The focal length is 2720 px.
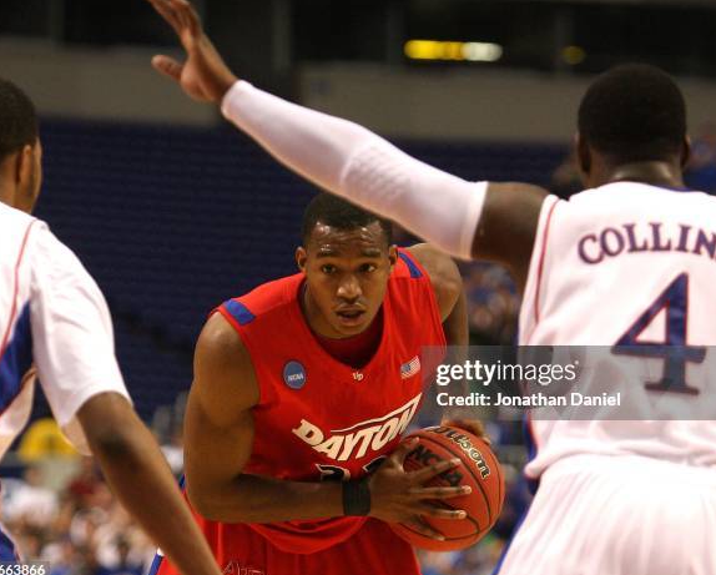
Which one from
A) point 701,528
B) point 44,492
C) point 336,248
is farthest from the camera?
point 44,492

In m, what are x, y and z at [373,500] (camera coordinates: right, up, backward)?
(0.05, -0.66, -8.44)

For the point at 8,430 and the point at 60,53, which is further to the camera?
the point at 60,53

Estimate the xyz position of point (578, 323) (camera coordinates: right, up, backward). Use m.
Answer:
(0.45, -0.07, -5.56)

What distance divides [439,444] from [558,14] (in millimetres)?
30267

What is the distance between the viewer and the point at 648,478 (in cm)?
540

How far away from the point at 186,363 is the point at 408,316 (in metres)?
21.7

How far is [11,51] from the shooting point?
33267 millimetres

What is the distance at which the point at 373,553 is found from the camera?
9.20m

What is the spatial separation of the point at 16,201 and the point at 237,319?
208 cm

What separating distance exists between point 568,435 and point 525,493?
15.8 meters

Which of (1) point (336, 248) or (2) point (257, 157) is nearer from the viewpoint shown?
(1) point (336, 248)

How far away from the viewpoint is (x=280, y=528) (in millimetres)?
8955

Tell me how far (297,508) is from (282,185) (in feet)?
84.8

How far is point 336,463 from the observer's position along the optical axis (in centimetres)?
878

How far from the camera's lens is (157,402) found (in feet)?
95.7

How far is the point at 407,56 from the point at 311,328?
29228mm

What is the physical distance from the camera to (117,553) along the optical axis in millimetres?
18861

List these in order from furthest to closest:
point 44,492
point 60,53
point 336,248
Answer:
point 60,53
point 44,492
point 336,248

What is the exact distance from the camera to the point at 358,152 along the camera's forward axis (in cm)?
573

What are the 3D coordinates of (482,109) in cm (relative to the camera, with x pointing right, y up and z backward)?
(167, 240, -3656)

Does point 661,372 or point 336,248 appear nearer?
point 661,372

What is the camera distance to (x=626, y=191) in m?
5.70
